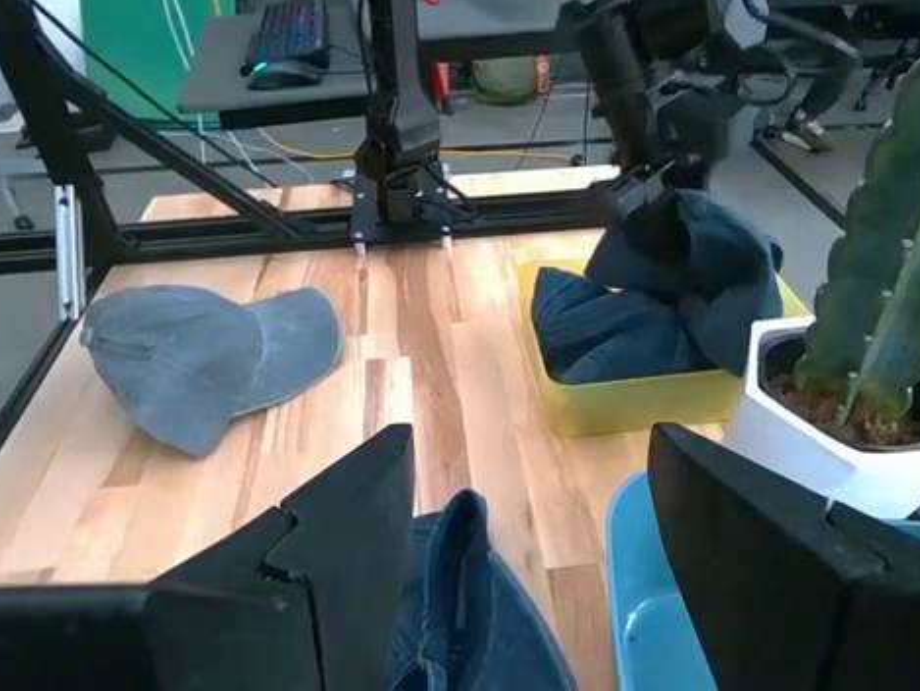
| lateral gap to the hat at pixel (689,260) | Right 15.6 cm. |
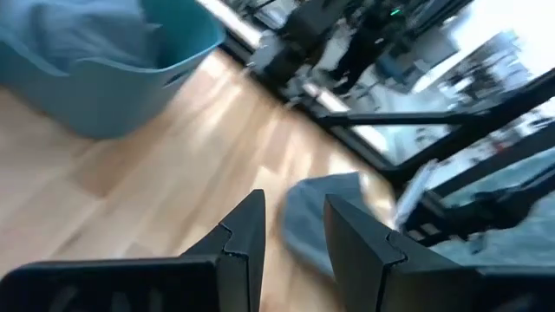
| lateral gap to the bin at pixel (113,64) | Left 13.7 cm. |
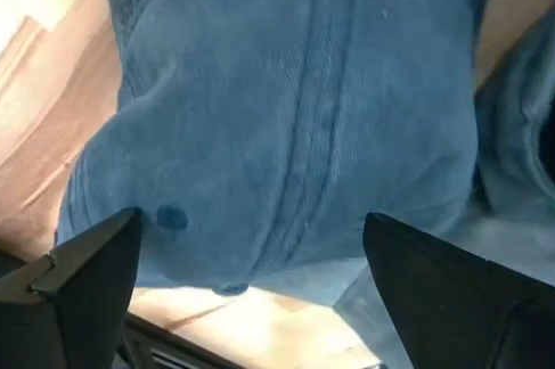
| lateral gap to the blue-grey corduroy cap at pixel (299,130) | Right 0.8 cm. |
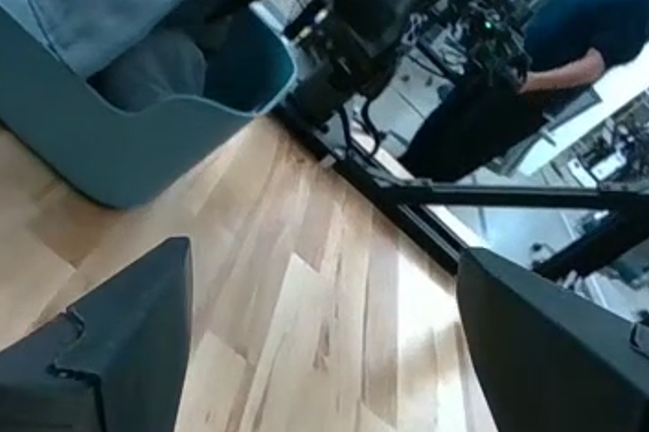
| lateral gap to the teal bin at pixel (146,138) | Left 10.3 cm. |
